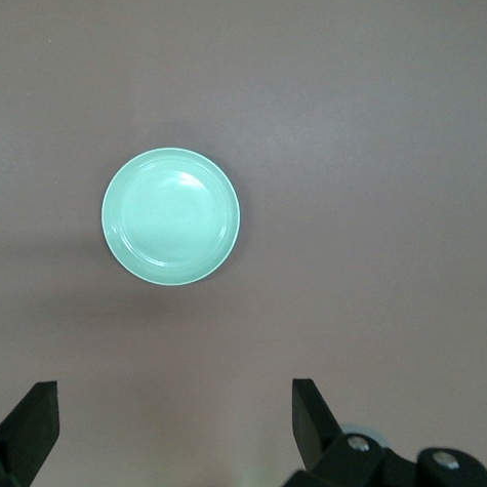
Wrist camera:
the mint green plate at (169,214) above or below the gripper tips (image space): above
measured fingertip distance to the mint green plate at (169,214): 44.1 cm
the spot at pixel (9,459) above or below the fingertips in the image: below
